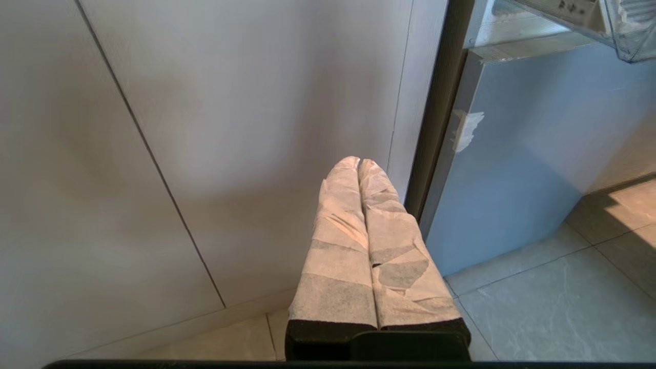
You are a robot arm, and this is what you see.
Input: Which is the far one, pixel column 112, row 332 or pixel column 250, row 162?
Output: pixel column 112, row 332
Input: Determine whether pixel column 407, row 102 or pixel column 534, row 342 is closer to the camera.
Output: pixel column 407, row 102
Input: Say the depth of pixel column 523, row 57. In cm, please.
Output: 59.0 centimetres
